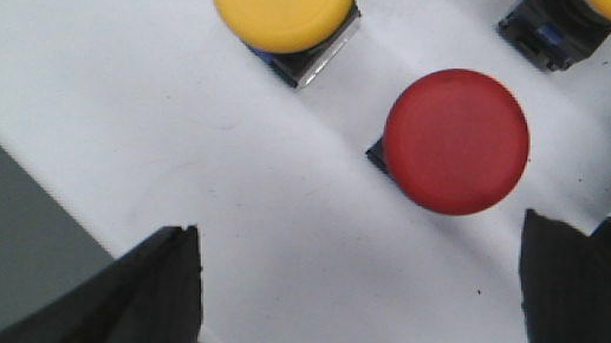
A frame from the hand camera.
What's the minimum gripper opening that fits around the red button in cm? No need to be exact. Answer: Roughly 4 cm.
